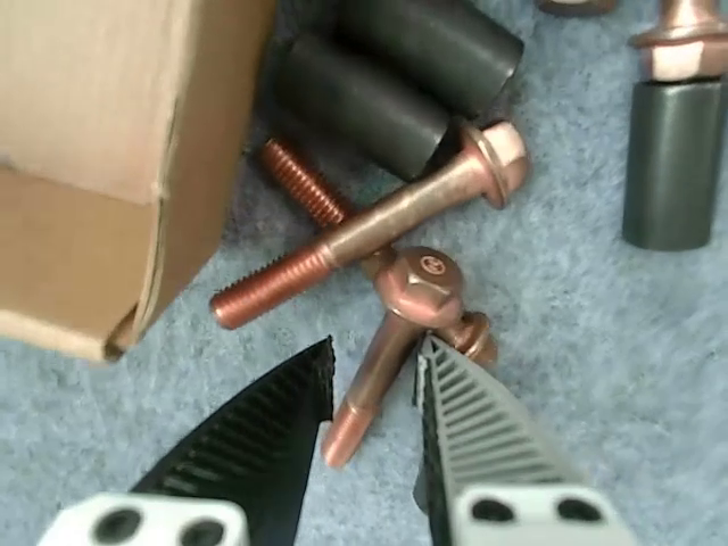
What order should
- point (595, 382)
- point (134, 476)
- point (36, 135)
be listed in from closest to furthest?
point (36, 135)
point (595, 382)
point (134, 476)

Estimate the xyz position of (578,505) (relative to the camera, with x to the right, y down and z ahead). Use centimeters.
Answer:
(3.4, 3.7, 8.1)

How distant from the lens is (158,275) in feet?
0.272

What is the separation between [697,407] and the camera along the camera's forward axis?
14.4cm

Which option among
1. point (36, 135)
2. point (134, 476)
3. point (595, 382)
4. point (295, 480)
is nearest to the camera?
point (295, 480)

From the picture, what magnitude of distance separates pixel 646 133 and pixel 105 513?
0.118 m

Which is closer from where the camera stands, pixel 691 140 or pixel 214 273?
pixel 691 140

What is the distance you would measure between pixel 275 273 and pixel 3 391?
0.104 meters

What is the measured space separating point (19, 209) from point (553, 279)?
0.123 m

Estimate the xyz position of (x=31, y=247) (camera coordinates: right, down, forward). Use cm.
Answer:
(-6.3, -0.5, 9.7)

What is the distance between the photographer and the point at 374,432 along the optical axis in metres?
0.152

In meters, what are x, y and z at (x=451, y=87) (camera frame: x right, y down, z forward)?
(0.017, -0.037, 0.102)

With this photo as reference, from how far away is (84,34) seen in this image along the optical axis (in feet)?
0.365

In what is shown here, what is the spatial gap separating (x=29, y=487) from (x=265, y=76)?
153mm

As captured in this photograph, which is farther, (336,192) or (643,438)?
(643,438)

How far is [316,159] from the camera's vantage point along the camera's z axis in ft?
0.401

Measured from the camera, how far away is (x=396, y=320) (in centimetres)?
12.5

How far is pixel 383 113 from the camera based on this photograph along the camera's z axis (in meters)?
0.103

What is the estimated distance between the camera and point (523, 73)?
11.3cm

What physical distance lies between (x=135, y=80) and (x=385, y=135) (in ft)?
0.189

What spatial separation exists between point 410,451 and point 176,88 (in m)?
0.122

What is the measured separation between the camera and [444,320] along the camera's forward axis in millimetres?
115

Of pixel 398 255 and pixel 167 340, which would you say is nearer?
pixel 398 255
